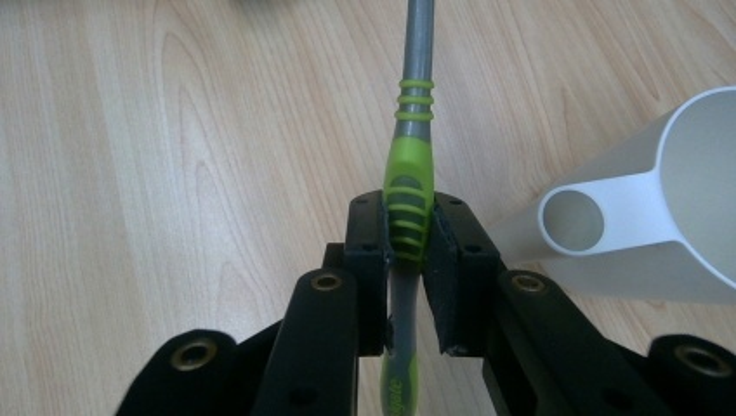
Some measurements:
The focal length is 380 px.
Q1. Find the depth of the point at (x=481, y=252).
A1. around 0.076 m

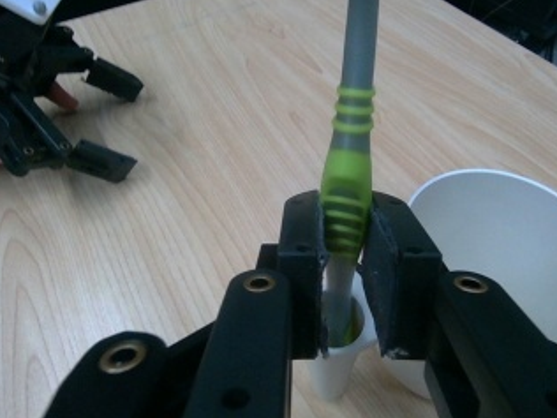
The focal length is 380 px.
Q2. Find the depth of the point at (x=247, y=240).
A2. around 0.255 m

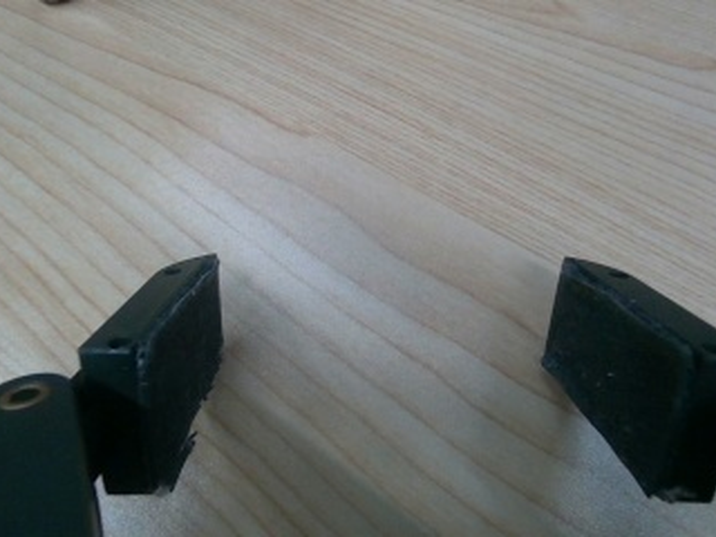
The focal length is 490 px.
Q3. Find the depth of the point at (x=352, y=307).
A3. around 0.110 m

